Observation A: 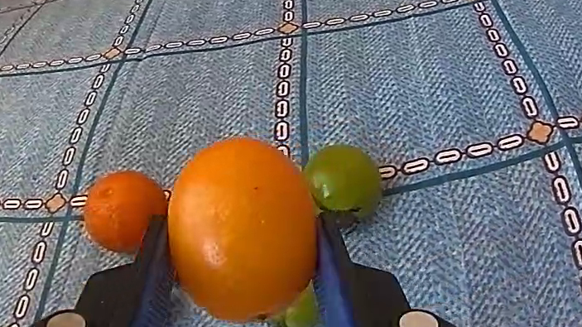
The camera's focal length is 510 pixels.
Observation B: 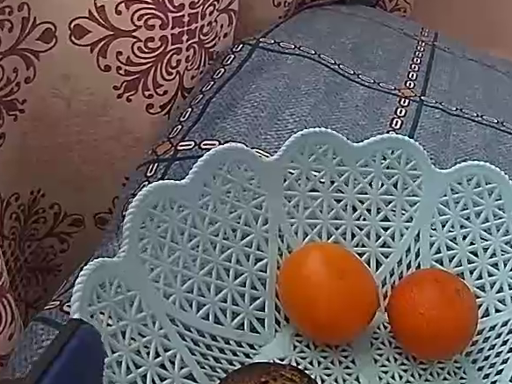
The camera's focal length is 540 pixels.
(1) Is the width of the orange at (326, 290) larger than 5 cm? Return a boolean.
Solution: False
